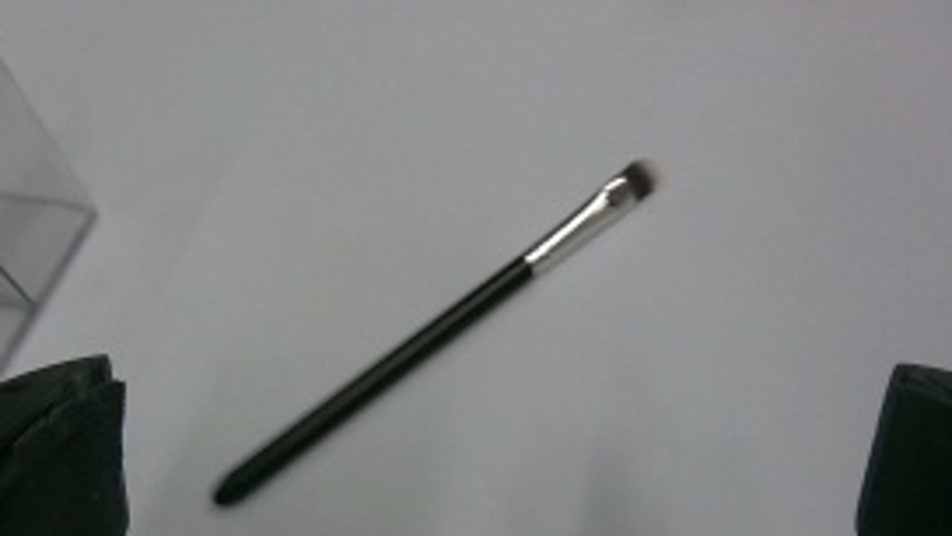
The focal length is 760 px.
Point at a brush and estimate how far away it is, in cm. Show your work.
Location: (432, 338)
Edges: (219, 502), (649, 172)
Span in pixels = √((649 - 219)² + (502 - 172)²) = 542 px
Real span ≈ 15.7 cm
Depth = focal length × real span / span in pixels = 760 × 15.7 / 542 = 22.0 cm
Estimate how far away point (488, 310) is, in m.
0.209
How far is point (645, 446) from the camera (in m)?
0.184
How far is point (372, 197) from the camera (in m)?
0.237
